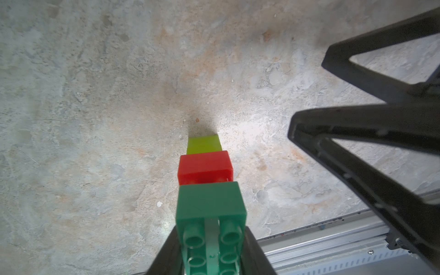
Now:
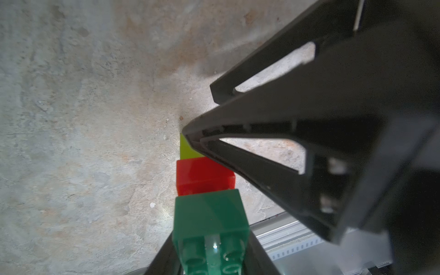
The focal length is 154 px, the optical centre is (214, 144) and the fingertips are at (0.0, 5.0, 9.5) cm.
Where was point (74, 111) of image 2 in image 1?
[104, 104]
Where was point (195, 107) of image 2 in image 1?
[211, 111]
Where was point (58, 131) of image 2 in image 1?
[87, 121]
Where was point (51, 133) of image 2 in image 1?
[81, 122]
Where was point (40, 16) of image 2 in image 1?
[93, 23]
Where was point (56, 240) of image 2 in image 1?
[64, 229]
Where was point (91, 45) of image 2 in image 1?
[129, 48]
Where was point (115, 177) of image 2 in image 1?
[129, 171]
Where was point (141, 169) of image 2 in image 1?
[154, 166]
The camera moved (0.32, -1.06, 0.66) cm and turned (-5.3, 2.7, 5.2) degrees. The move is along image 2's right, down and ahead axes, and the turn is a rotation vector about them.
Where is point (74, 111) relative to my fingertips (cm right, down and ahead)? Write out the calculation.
Match in image 1: (104, 104)
Lens distortion: small
With the camera's turn undone = (104, 104) rotated by (5.3, -2.7, -5.2) degrees = (85, 98)
Parallax in y = 98 − 111 = -13 px
Pixels from centre = 98 − 144 = -46 px
Depth = (focal length × move down − pixels from centre × move ahead) ÷ parallax = (154 × (-1.06) − (-46) × 0.66) ÷ (-13) = (-163.24 − (-30.36)) ÷ (-13) = -132.88 ÷ (-13) = 10.2 cm
Right of the camera = (x − centre x) × depth ÷ focal length = (74 − 214) × 10.2 ÷ 154 = -9.3 cm
Down from the camera = (y − centre y) × depth ÷ focal length = (111 − 144) × 10.2 ÷ 154 = -2.2 cm
Offset = (right, down, depth) − fingertips = (-9.3, -2.2, 10.2) − (0.0, 5.0, 9.5) = (-9.3, -7.2, 0.7) cm
Would the fingertips close on that exact spot? no
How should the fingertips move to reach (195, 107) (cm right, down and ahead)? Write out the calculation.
Match in image 1: (211, 111)
Lens distortion: small
With the camera's turn undone = (211, 111) rotated by (5.3, -2.7, -5.2) degrees = (200, 96)
Parallax in y = 96 − 107 = -11 px
Pixels from centre = 96 − 144 = -48 px
Depth = (focal length × move down − pixels from centre × move ahead) ÷ parallax = (154 × (-1.06) − (-48) × 0.66) ÷ (-11) = (-163.24 − (-31.68)) ÷ (-11) = -131.56 ÷ (-11) = 12.0 cm
Right of the camera ≈ -1.4 cm
Down from the camera ≈ -2.7 cm
Offset = (right, down, depth) − fingertips = (-1.4, -2.7, 12.0) − (0.0, 5.0, 9.5) = (-1.4, -7.7, 2.5) cm
Would the fingertips close on that exact spot? no
